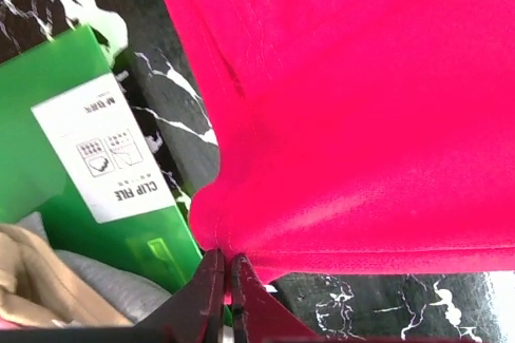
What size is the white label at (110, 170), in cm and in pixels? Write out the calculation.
Real size ≈ 6.9 cm
Edges: (71, 90), (132, 214)
Size in pixels = √((132 − 71)² + (214 − 90)²) = 138 px
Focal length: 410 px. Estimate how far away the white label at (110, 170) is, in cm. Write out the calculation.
Distance from the camera = focal length × real size / size in pixels = 410 × 6.9 / 138 = 20.5 cm
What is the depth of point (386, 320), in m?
0.249
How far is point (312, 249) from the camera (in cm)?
14.6
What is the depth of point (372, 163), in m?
0.143
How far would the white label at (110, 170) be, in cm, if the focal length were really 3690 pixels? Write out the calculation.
Distance from the camera = focal length × real size / size in pixels = 3690 × 6.9 / 138 = 184.5 cm
